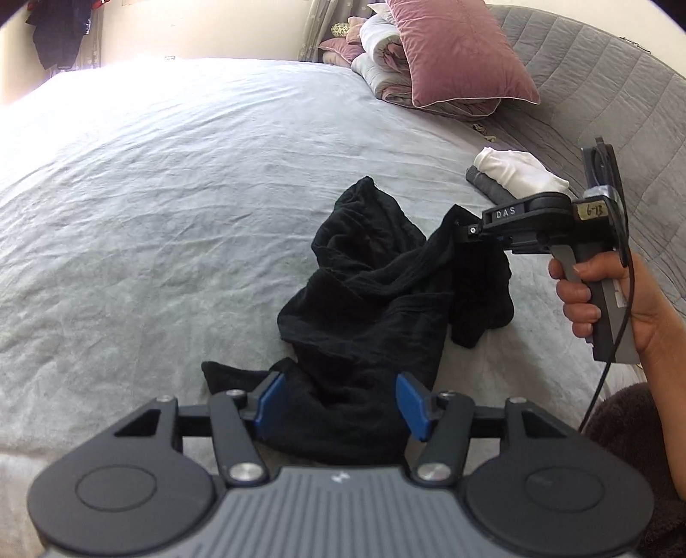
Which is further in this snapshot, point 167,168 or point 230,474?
point 167,168

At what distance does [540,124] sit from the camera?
0.825 meters

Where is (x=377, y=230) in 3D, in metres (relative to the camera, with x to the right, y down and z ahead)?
(0.046, -0.087, 0.381)

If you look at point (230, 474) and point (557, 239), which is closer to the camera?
point (230, 474)

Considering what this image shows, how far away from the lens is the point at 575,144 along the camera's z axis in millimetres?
717

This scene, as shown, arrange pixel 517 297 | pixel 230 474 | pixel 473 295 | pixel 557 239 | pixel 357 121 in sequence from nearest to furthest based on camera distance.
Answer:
pixel 230 474
pixel 557 239
pixel 473 295
pixel 517 297
pixel 357 121

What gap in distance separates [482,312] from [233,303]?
0.243 metres

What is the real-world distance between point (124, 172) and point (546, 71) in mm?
1333

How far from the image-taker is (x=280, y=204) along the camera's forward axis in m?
0.384

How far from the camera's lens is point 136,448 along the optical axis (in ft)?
0.202

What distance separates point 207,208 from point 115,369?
0.720 feet

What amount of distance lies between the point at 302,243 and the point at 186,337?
0.536ft

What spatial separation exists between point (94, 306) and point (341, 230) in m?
0.261

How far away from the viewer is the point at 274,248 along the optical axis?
1.075ft

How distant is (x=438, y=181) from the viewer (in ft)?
1.795

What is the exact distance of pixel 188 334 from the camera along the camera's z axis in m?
0.240

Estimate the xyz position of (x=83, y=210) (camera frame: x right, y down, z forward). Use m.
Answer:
(-0.330, -0.118, 0.301)

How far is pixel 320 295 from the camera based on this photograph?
0.863ft

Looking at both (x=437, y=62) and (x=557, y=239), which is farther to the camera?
(x=437, y=62)

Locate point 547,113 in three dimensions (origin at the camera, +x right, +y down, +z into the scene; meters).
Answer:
(0.710, -0.645, 0.782)

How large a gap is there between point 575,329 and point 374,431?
19.2cm

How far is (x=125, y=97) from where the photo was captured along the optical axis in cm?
60.1

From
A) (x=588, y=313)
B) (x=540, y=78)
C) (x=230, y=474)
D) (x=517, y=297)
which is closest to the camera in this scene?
(x=230, y=474)
